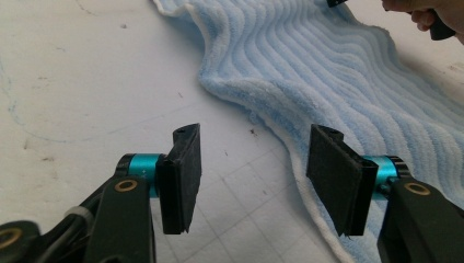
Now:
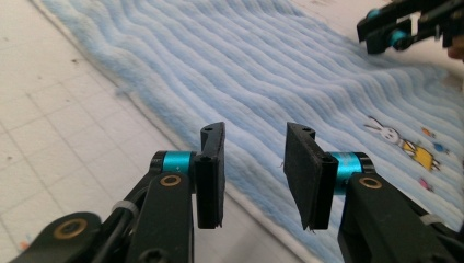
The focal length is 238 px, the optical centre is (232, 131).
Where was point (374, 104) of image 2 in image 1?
out of view
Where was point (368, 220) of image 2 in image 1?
on the gripper
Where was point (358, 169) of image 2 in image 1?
on the gripper
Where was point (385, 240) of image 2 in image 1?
on the gripper
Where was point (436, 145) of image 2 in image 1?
out of view
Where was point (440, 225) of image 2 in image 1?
on the gripper
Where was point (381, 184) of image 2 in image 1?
on the gripper
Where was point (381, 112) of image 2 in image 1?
out of view
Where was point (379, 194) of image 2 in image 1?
on the gripper
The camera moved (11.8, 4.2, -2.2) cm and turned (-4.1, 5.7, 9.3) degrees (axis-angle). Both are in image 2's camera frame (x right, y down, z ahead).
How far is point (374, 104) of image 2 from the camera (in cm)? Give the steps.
Same point in image 1: out of view, so can't triangulate
Depth by eye ~ 22.1 cm
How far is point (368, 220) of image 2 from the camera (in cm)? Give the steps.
Same point in image 1: it moves with the camera, so can't triangulate
Depth by eye ~ 5.8 cm
